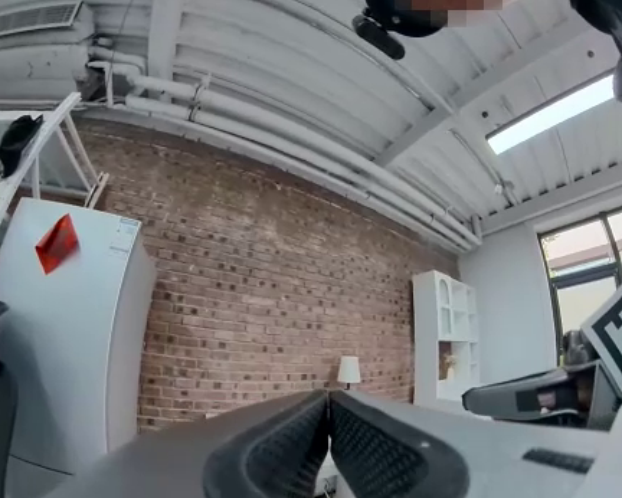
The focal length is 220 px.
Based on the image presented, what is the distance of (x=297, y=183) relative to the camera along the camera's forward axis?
1.829 metres

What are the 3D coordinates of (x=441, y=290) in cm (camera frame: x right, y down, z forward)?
(127.0, 36.7, 187.7)

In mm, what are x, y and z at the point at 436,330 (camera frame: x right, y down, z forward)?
(1127, 699, 1657)

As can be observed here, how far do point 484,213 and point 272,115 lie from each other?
3079 mm

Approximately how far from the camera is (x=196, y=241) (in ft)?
4.188

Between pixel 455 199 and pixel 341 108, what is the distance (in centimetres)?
185.8

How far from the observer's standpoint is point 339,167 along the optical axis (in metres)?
1.731

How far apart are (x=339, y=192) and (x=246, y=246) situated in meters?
1.044

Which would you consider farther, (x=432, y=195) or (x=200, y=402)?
(x=432, y=195)

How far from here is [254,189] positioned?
5.266 feet

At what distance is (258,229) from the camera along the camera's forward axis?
1.506 metres

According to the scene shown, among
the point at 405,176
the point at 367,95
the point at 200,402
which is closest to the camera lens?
the point at 200,402

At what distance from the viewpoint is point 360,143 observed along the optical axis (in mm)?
1950

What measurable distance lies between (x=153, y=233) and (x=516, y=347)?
378.5 cm

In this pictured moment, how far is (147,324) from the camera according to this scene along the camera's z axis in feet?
3.230

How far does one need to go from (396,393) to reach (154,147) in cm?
275.6

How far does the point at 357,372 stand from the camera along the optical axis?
4.249ft

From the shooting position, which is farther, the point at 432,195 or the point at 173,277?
the point at 432,195

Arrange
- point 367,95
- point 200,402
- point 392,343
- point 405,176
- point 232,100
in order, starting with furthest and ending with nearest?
point 405,176 → point 392,343 → point 367,95 → point 232,100 → point 200,402

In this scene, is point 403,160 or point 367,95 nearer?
point 367,95

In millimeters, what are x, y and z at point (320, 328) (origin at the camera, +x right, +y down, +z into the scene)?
(62, 567, 1472)

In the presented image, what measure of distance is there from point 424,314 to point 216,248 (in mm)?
1841

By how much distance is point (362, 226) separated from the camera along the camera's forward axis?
205.0 centimetres
